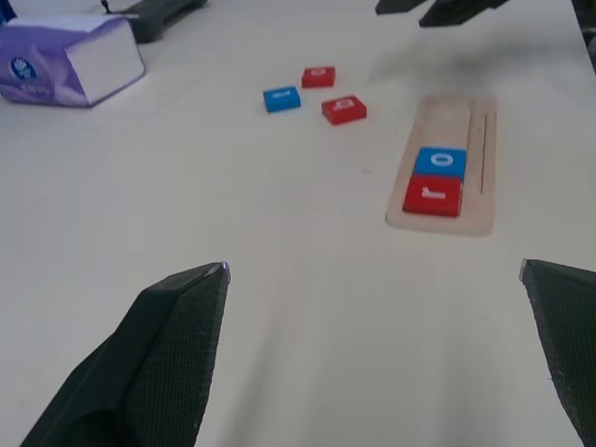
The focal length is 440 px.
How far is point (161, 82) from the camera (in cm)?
53.5
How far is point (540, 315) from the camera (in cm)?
9.5
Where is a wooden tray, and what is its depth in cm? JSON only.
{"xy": [448, 120], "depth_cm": 37.5}
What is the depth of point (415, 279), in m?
0.25
